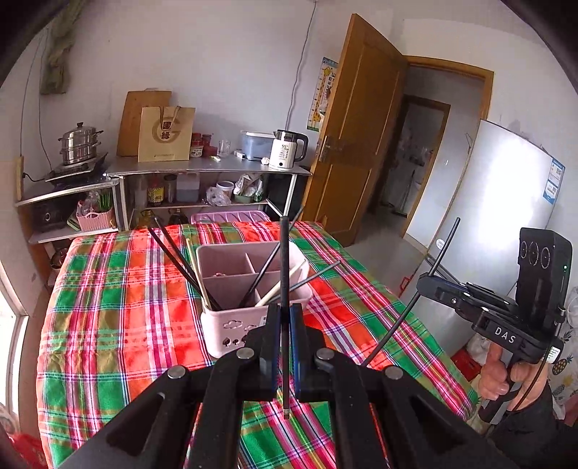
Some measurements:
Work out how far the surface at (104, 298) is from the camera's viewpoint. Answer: 12.1 inches
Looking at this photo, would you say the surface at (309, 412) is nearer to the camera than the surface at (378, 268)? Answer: yes
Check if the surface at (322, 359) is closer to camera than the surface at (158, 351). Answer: yes
